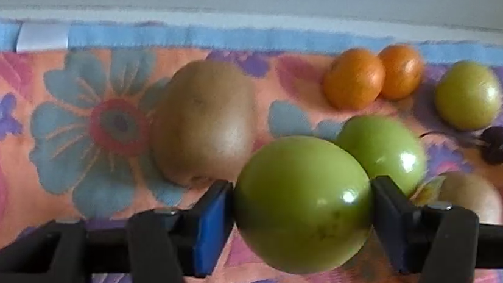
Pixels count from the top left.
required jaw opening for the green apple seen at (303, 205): 0.043 m
